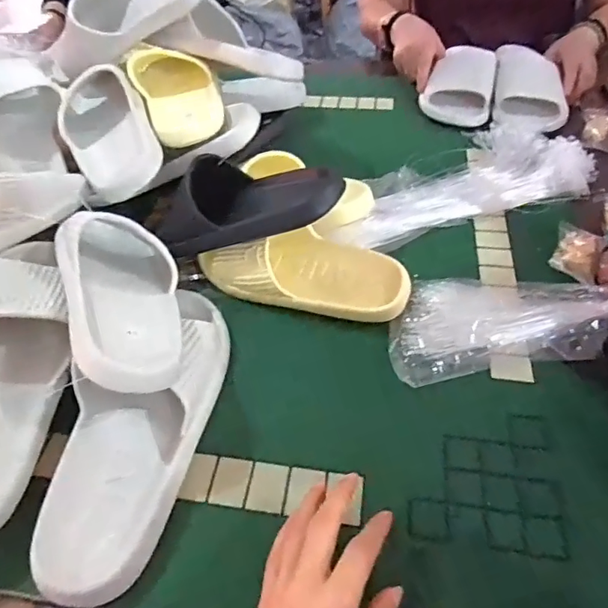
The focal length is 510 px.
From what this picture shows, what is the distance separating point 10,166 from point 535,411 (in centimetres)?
66.6

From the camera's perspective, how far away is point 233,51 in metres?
0.63

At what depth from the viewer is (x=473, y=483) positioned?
42.1cm

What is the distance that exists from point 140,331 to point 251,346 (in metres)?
0.12

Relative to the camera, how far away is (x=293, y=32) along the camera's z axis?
81.78 inches

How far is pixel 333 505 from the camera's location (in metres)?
0.36

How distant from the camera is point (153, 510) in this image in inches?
16.01

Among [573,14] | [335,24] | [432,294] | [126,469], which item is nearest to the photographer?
[126,469]

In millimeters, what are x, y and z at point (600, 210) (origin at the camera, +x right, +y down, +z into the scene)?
(371, -117, 632)

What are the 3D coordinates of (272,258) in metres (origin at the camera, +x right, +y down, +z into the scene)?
(-0.034, -0.050, 0.556)

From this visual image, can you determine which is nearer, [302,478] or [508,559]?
[508,559]

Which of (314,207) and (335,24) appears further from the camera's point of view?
(335,24)

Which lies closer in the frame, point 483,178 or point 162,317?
point 162,317

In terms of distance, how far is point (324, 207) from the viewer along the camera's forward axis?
484 millimetres

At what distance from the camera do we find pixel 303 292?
0.54 meters

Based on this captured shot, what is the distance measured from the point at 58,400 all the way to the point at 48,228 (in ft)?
0.65

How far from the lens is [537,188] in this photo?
25.12 inches

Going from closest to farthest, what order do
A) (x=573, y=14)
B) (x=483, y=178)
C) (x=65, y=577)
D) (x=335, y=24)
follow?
1. (x=65, y=577)
2. (x=483, y=178)
3. (x=573, y=14)
4. (x=335, y=24)

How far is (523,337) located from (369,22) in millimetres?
778

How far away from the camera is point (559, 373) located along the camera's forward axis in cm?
48.1

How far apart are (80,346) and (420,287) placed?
34.0cm

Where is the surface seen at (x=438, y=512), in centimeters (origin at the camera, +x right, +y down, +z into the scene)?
(10.5, 16.2, 40.7)

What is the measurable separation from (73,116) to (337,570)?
2.134 feet
